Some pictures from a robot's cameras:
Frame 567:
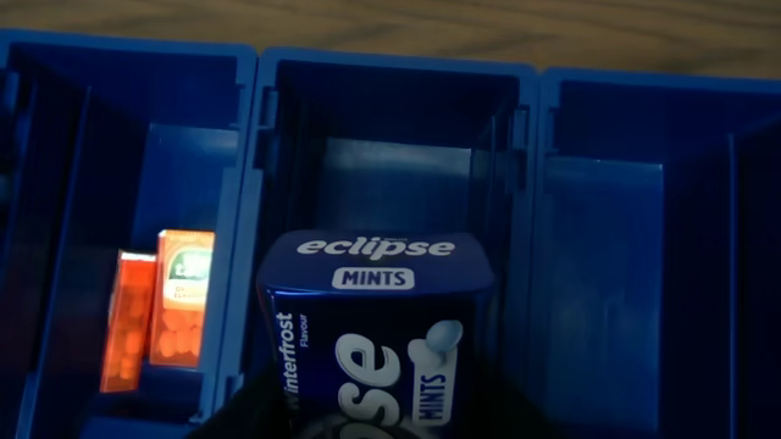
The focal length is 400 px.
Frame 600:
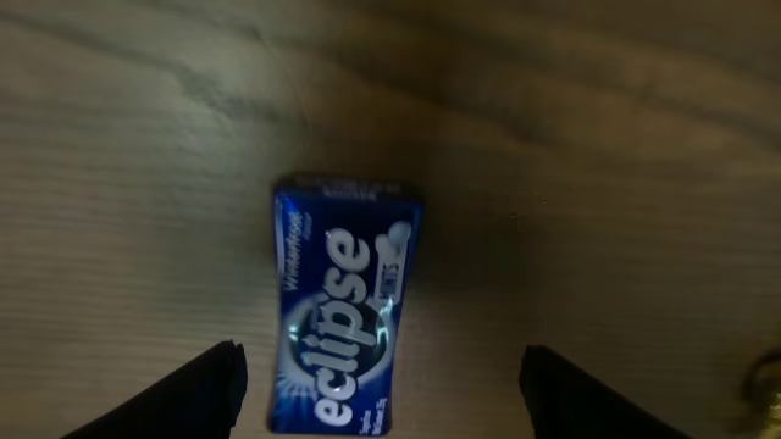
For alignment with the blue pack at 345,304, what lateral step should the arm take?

12 millimetres to the left

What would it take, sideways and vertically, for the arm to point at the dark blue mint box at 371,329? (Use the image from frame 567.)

2 millimetres to the left and 31 millimetres up

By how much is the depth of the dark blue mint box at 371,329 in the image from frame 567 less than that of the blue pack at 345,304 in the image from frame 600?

48 millimetres

